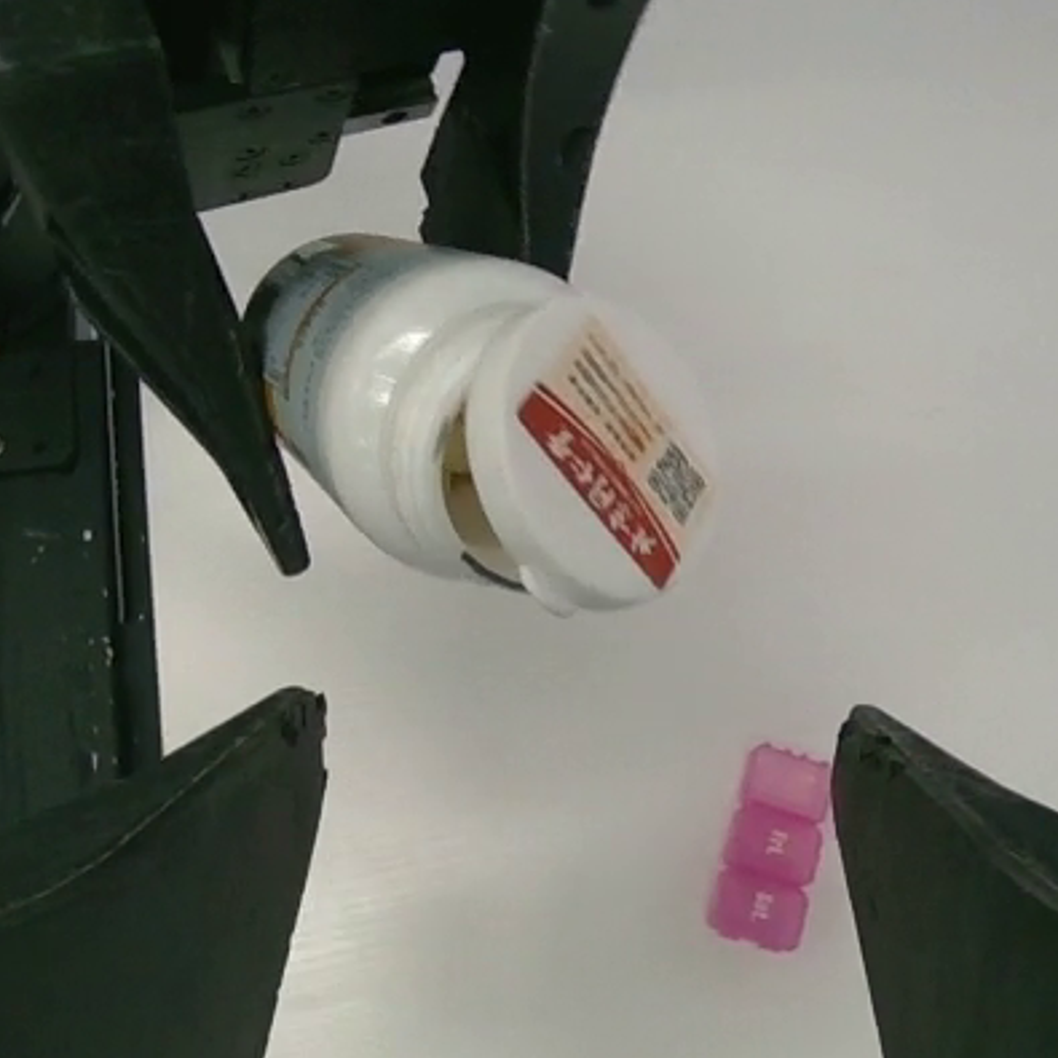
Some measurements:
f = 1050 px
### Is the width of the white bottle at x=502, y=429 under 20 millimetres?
no

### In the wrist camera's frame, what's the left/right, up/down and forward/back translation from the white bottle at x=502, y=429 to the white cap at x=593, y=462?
11 millimetres to the right / 3 millimetres down / 8 millimetres forward

